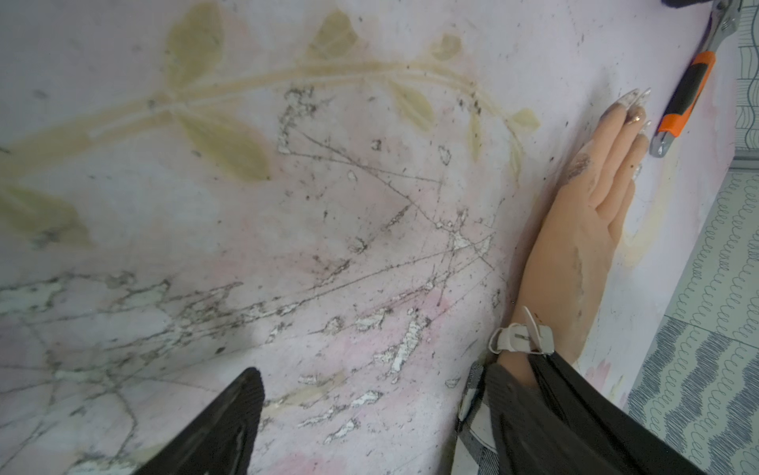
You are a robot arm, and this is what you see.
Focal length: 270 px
The horizontal offset in the image from the tool tip to the strap at (x=522, y=339) is 9.4 cm right.
Moving straight along its axis, the tool tip reaches the level of the strap at (x=522, y=339) after 5.8 cm.
